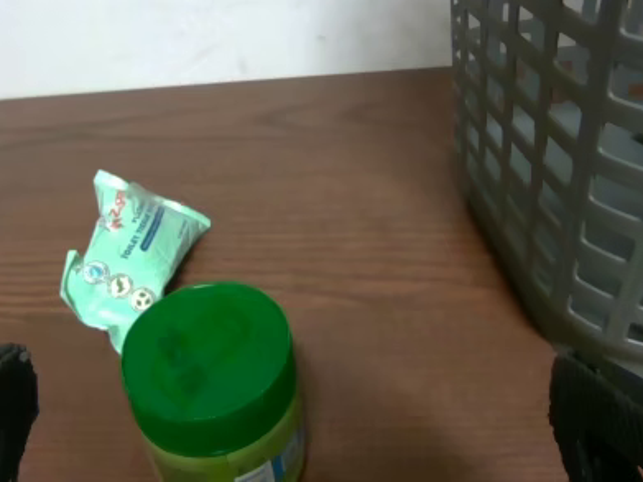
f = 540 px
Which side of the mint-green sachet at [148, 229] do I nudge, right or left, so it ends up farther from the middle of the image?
right
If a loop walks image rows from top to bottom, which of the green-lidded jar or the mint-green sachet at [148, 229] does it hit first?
the mint-green sachet
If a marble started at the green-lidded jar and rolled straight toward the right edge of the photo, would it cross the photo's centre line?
yes
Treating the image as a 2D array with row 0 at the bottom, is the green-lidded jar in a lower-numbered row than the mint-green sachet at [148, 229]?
yes
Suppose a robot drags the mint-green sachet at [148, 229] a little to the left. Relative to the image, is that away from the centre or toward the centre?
away from the centre
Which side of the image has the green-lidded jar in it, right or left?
left
